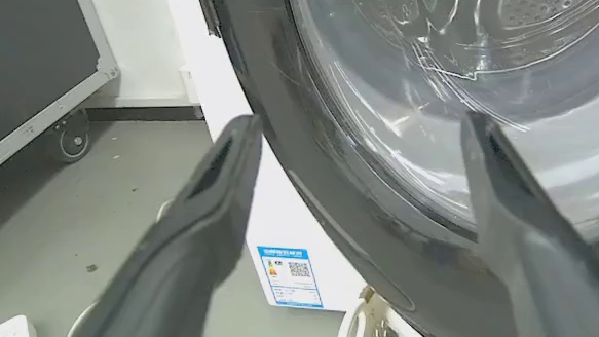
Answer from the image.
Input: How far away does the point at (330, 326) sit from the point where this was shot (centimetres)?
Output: It's about 71.2 cm away.
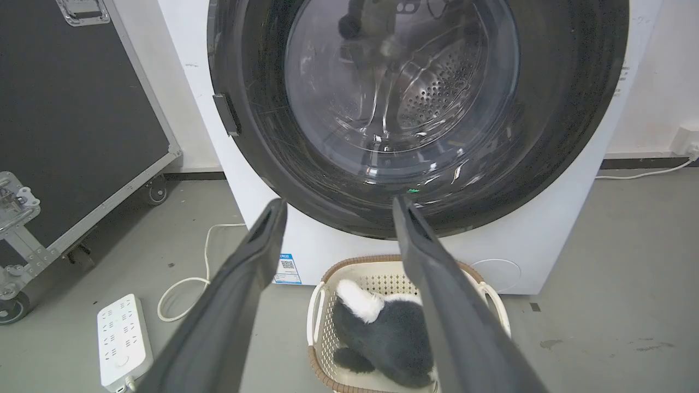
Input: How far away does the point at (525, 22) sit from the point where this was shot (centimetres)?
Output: It's about 29.2 cm away.
